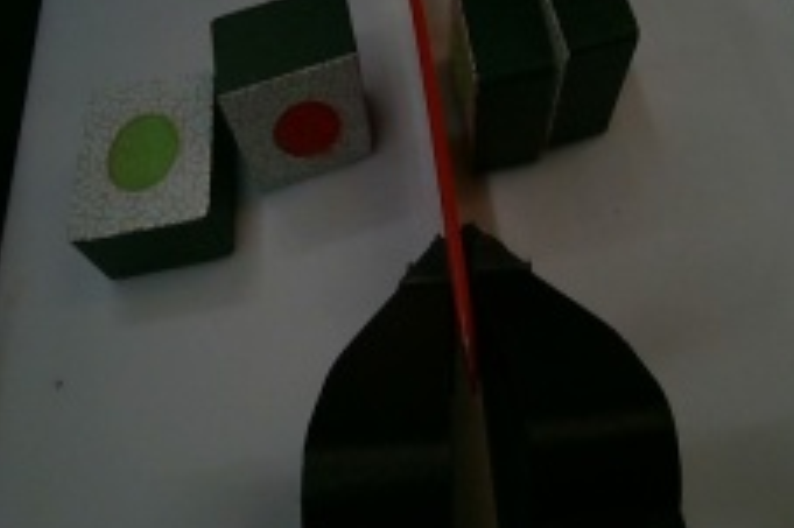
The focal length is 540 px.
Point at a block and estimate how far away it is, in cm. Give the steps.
Position in the image: (288, 85)
Opposite edges: (218, 104), (358, 73)
Size in pixels = √((358 − 218)² + (104 − 73)²) = 143 px
Actual size ≈ 3.4 cm
Distance from the camera = focal length × actual size ÷ size in pixels = 540 × 3.4 ÷ 143 = 12.8 cm
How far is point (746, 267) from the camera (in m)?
0.142
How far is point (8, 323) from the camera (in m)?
0.141
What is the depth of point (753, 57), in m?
0.164
